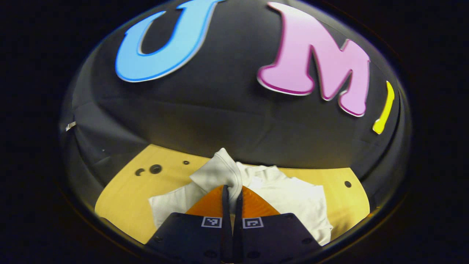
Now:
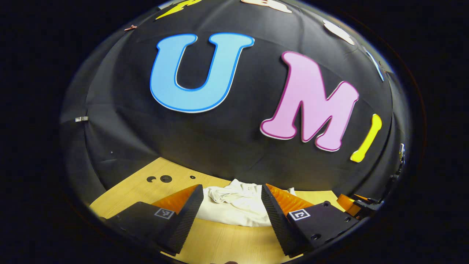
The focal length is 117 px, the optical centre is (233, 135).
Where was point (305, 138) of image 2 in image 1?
[327, 95]
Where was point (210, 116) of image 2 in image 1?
[188, 78]
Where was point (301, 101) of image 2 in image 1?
[311, 45]
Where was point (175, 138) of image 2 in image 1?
[154, 117]
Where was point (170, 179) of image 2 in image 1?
[160, 168]
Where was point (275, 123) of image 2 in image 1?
[280, 71]
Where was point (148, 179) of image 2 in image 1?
[137, 173]
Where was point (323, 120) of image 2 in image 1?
[344, 74]
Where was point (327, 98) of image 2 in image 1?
[340, 49]
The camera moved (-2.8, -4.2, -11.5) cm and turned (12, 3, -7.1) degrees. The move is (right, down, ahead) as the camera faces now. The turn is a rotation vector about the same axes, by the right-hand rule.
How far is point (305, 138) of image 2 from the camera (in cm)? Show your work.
Match in image 1: (327, 95)
Lens distortion: too large to triangulate
Estimated depth ≈ 32.5 cm
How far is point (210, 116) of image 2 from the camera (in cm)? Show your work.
Match in image 1: (188, 78)
Lens distortion: too large to triangulate
Estimated depth ≈ 33.8 cm
